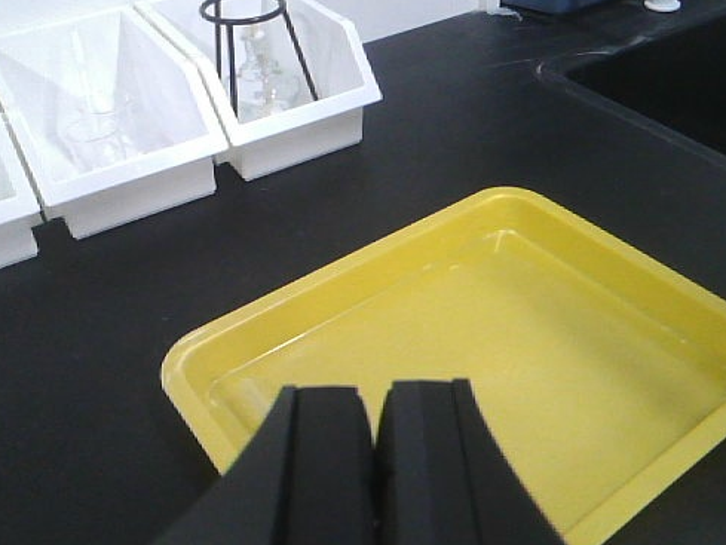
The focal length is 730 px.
Q: Which of pixel (707, 470) and pixel (110, 262) is the camera farther from?
A: pixel (110, 262)
Q: Does the gap between the lens and pixel (28, 271) exceed 40 centimetres? Answer yes or no.
A: yes
Q: Of pixel (544, 220) and pixel (88, 388), which sits deeper in the scene?
A: pixel (544, 220)
Q: which of pixel (266, 232) and pixel (625, 290) does the camera see from farther away
A: pixel (266, 232)
Q: What distance is there between pixel (266, 232) and pixel (707, 470), in centimetres? A rough figure will do. Write numbers in words.
A: thirty-eight centimetres
Q: Now find how far pixel (544, 220) is from pixel (110, 262). Report lengths in centimetres. A rough figure will do. Write numbers in words.
A: thirty-six centimetres
